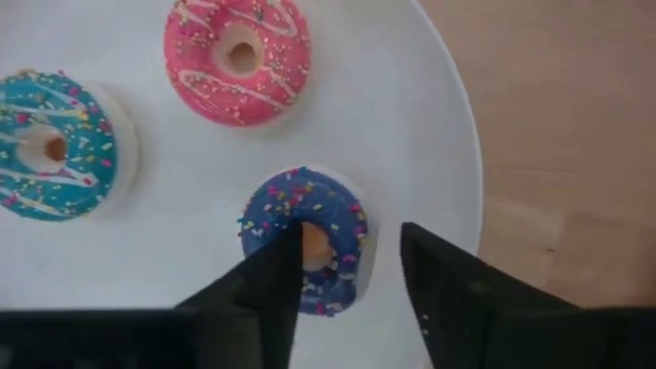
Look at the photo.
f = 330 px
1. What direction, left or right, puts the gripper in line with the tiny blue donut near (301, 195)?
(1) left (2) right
1
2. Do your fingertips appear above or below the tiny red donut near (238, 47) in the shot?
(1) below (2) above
1
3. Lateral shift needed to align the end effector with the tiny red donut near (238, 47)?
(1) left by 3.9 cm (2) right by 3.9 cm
1
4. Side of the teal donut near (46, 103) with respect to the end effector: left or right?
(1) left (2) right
1
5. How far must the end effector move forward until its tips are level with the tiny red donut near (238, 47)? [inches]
0.7 in.
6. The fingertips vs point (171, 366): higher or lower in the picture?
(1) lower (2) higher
2
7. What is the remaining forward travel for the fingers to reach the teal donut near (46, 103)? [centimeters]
0.8 cm.
